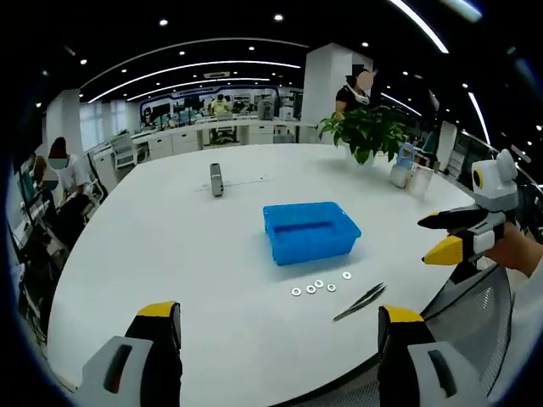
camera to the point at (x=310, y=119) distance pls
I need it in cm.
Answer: Looks like 294.7 cm.
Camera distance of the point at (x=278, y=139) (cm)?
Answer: Around 354.9 cm.
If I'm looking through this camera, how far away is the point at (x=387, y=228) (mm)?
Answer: 410 mm from the camera.
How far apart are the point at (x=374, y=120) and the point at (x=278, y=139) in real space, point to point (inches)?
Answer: Straight line: 128.5 in.
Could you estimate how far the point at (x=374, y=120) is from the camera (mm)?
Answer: 573 mm from the camera.
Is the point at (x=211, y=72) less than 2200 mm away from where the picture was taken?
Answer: No
